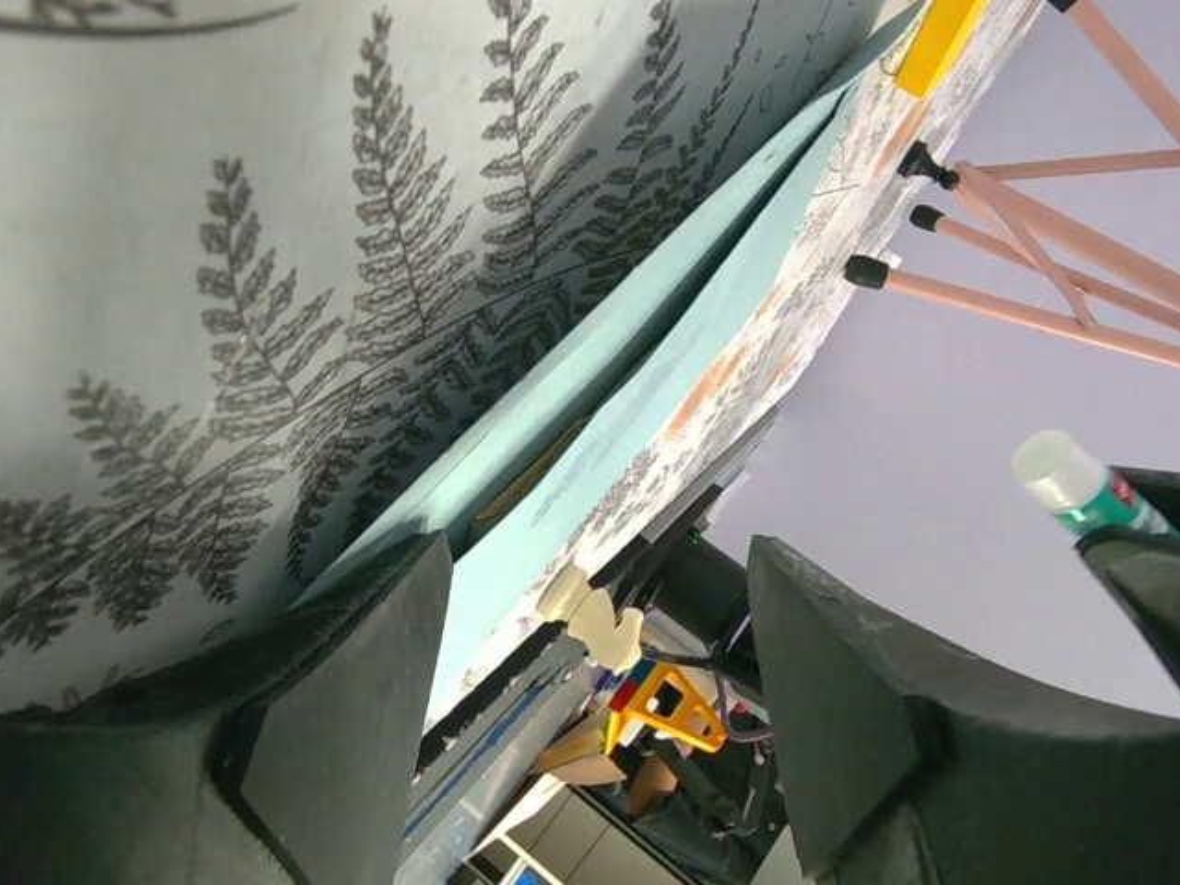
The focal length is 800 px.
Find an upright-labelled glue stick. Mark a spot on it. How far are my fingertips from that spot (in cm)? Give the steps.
Where the fingertips would meet: pixel (589, 551), depth: about 14.9 cm
Upright-labelled glue stick: pixel (1077, 487), depth: about 21.1 cm
Forward = object depth - fingertip depth = 21.1 - 14.9 = 6.2 cm
Right of the fingertips: about 13.0 cm
Down from the fingertips: about -0.9 cm
Straight-line distance = sqrt(forward^2 + right^2 + down^2) = sqrt(6.2^2 + 13.0^2 + (-0.9)^2) = 14.4 cm
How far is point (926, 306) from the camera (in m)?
0.77
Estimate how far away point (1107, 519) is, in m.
0.21
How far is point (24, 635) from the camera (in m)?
0.07
